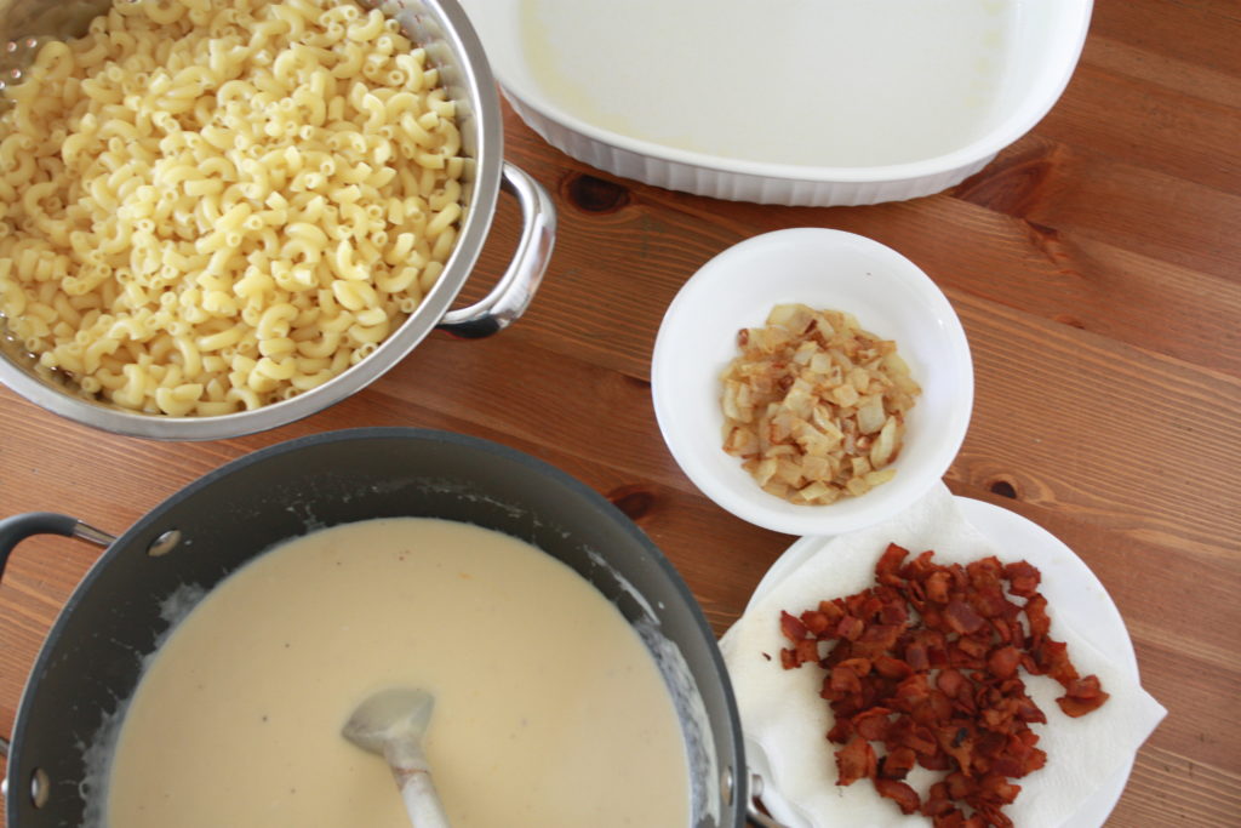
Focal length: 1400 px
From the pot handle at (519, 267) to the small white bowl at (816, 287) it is 17.7 cm.
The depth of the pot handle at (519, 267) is 63.4 cm.
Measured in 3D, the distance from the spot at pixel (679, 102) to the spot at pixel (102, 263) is 30.2 cm.
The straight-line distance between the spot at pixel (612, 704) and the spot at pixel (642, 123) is 30.1 cm.
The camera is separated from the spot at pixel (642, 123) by 73.7 cm.
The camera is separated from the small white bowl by 73.0 cm.
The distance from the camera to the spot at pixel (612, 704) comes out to 66.3 cm.
